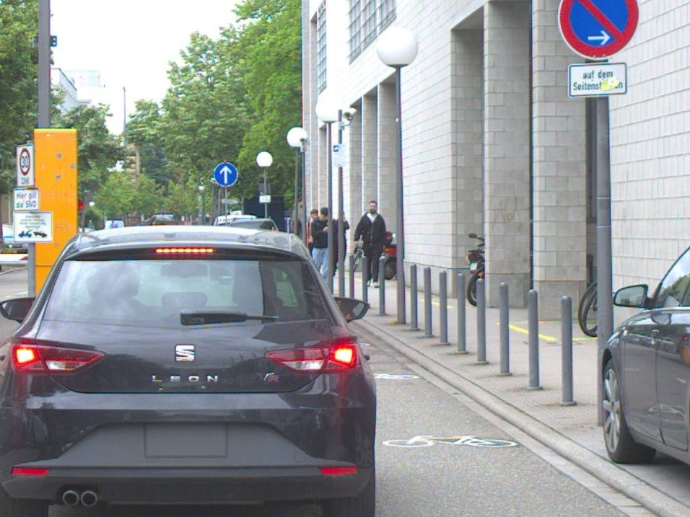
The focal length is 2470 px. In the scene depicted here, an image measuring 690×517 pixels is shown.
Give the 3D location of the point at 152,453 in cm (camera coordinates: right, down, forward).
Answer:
(-80, 81, 1032)

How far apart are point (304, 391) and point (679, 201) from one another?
48.8ft

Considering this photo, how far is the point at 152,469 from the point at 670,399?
13.4 ft

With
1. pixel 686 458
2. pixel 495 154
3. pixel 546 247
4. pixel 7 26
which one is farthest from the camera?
pixel 7 26

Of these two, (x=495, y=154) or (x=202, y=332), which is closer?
(x=202, y=332)

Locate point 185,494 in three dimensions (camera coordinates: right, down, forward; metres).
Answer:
(-0.66, 0.98, 10.28)

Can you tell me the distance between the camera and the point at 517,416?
19.1 m

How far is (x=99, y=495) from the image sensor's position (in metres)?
10.3

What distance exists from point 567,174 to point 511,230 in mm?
5479

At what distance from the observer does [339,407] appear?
10.5m

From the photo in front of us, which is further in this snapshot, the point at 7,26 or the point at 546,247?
the point at 7,26

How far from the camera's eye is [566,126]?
33.2 metres

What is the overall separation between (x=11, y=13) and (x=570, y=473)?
179 feet

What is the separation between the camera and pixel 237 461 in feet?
34.0

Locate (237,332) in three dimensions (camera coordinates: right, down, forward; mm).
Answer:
(-458, 312, 10475)

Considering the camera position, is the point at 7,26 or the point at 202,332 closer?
the point at 202,332

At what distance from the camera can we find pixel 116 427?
33.8ft

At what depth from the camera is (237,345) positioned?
411 inches

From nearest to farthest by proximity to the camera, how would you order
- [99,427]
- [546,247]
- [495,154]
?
[99,427] < [546,247] < [495,154]

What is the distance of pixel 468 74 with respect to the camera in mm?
44504

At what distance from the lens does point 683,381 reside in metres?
12.9

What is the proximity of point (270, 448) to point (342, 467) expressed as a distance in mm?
322

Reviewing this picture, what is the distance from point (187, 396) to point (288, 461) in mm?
503
